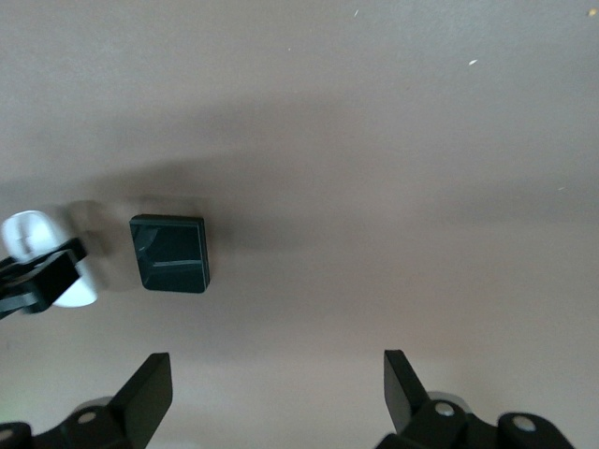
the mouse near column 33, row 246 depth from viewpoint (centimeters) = 35
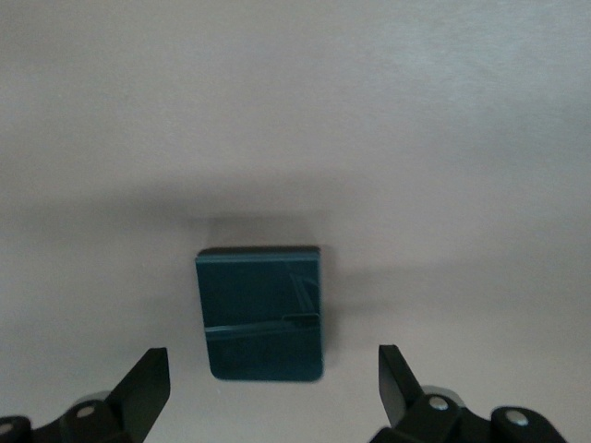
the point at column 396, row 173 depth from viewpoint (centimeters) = 20
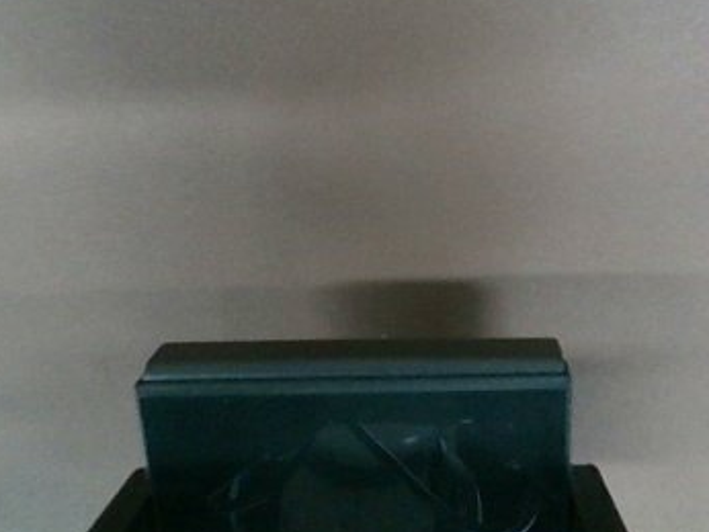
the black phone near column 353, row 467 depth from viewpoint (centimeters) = 14
